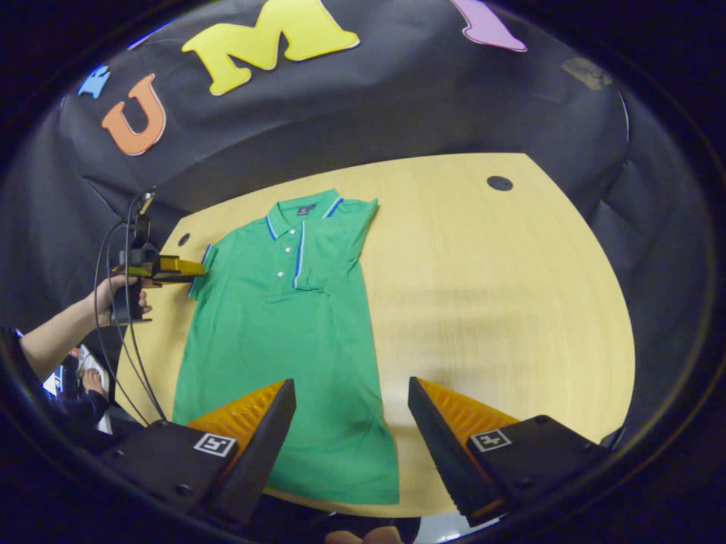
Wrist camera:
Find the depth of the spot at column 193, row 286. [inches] 16.4 in
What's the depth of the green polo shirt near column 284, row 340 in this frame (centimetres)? 30.8 cm
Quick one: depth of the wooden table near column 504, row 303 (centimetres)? 25.9 cm
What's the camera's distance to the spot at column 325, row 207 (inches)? 18.0 in
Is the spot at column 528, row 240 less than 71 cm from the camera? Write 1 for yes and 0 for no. 1
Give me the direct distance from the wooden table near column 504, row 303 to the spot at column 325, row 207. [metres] 0.366 m
